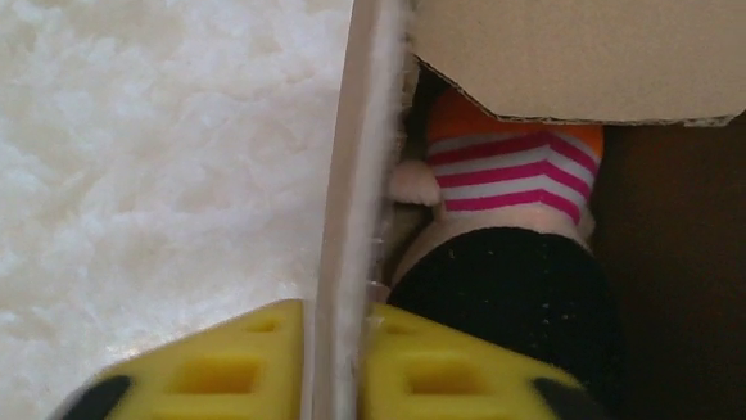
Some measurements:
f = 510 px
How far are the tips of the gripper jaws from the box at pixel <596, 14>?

Approximately 11.3 centimetres.

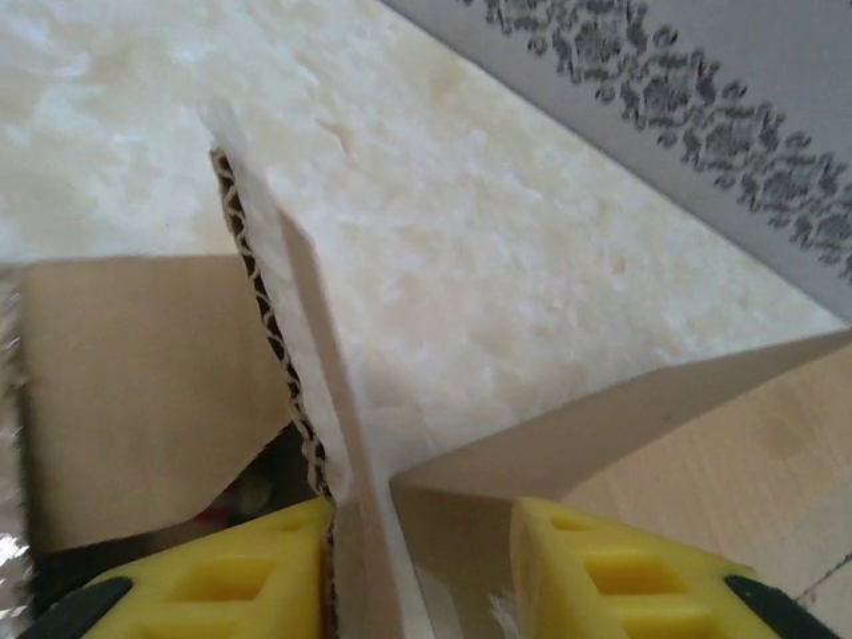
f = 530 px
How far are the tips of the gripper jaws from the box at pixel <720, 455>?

Approximately 13.2 centimetres.

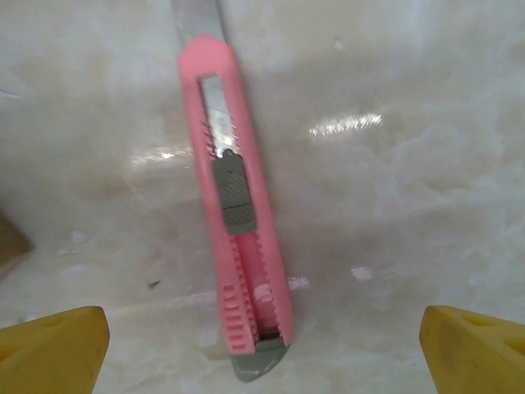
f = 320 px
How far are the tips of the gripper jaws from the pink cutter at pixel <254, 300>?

Approximately 6.3 centimetres.

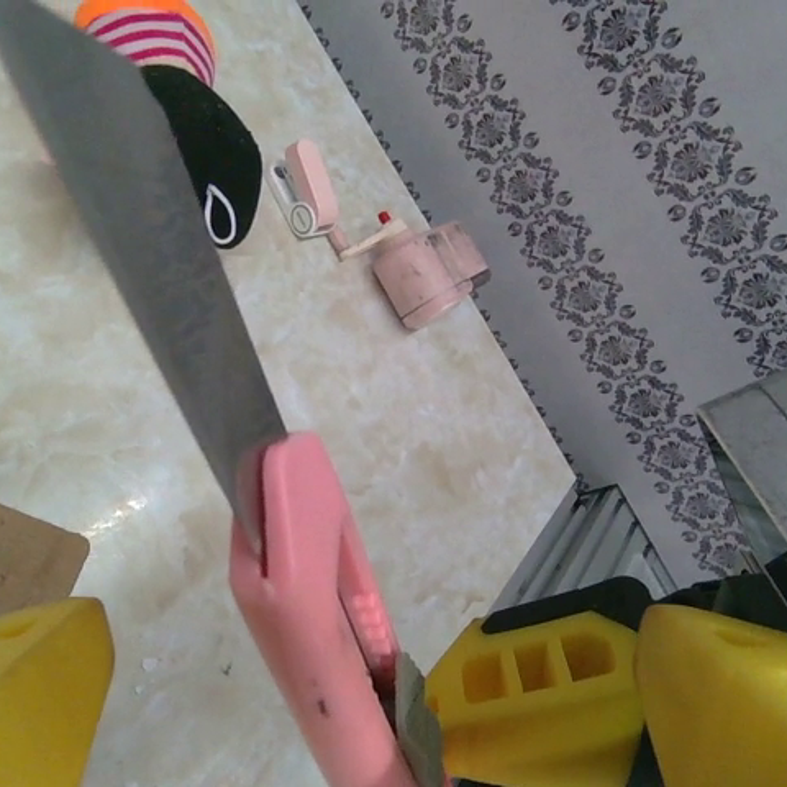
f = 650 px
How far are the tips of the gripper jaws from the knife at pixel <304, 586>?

Approximately 2.6 centimetres.

